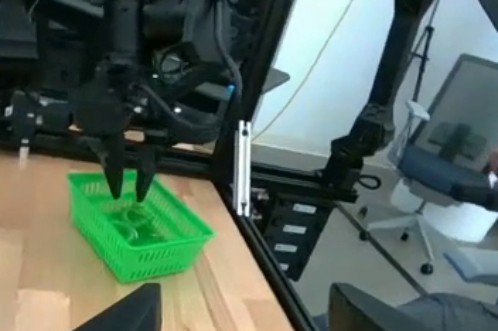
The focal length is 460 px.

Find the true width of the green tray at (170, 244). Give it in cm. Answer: approx. 17.3 centimetres
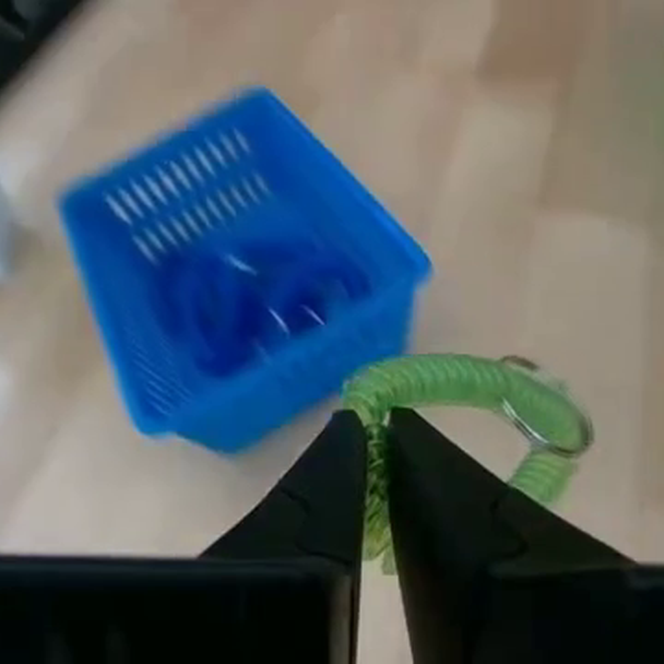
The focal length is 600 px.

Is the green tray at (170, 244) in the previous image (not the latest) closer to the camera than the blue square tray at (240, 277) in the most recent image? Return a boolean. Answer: false
